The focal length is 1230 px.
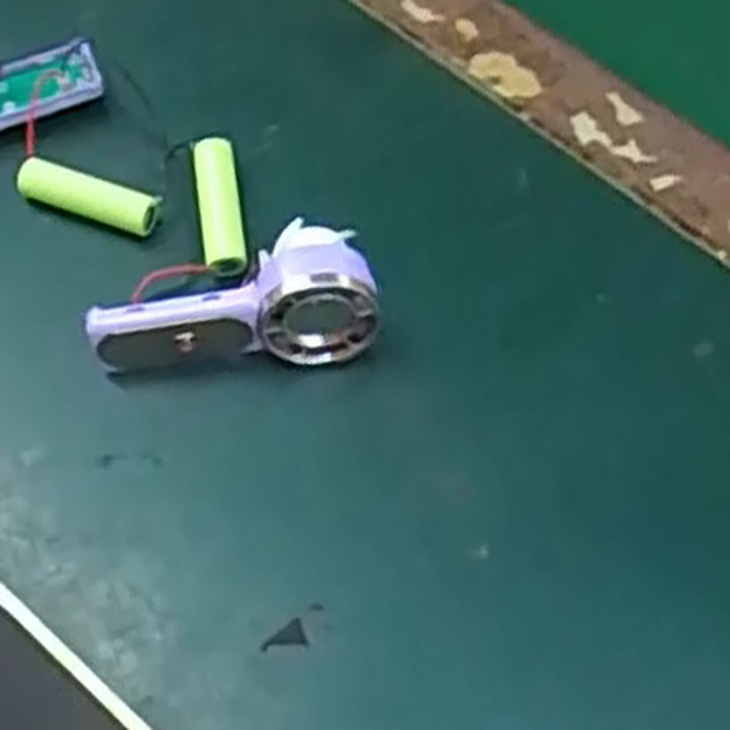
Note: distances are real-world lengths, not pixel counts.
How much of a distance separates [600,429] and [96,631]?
0.563ft

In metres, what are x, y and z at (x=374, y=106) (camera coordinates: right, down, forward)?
(0.004, -0.099, 0.469)

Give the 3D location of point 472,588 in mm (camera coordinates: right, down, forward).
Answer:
(32, 68, 378)

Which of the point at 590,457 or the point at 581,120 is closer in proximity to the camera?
the point at 590,457

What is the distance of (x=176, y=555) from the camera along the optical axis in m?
0.380

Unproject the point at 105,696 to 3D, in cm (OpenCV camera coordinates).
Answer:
(-7.5, 9.5, 35.4)

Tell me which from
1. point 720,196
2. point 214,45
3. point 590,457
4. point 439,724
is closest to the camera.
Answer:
point 439,724

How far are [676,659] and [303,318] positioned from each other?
153 mm

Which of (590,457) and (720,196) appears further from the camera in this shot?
(720,196)

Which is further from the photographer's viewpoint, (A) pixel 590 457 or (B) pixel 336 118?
(B) pixel 336 118

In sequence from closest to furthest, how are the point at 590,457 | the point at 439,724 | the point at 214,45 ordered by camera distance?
the point at 439,724 < the point at 590,457 < the point at 214,45

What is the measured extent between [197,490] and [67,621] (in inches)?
2.23

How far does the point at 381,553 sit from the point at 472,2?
0.234 metres

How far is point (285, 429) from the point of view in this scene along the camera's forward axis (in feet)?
1.330

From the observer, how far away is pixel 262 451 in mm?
401

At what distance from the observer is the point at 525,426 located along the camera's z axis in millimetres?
404

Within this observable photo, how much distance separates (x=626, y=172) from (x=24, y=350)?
0.744ft

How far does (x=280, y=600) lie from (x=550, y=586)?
8.2 cm

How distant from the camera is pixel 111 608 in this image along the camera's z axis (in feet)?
1.218

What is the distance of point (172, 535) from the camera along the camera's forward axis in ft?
1.258

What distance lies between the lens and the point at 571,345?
1.386ft

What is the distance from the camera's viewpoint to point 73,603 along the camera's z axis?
372 millimetres

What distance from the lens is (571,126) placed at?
1.524ft
